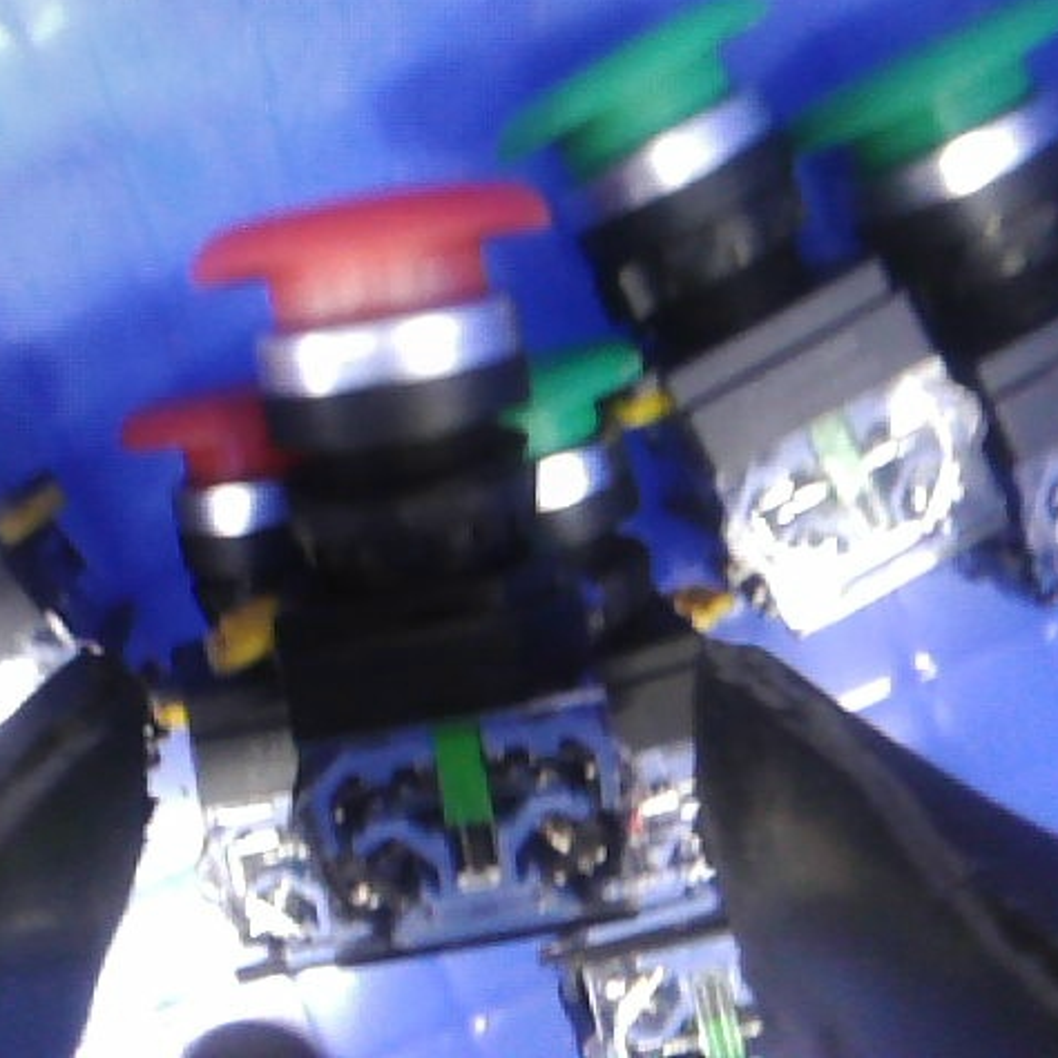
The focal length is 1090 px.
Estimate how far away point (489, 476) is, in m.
0.111
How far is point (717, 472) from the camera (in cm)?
14.3
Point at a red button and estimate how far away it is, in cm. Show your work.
Pixel: (400, 253)
Endpoints: (364, 200), (383, 314)
Size in pixels = √((383 - 364)² + (314 - 200)²) = 116 px
Actual size ≈ 1.1 cm
Depth = focal length · actual size / size in pixels = 1090 · 1.1 / 116 = 10.3 cm
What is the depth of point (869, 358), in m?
0.142
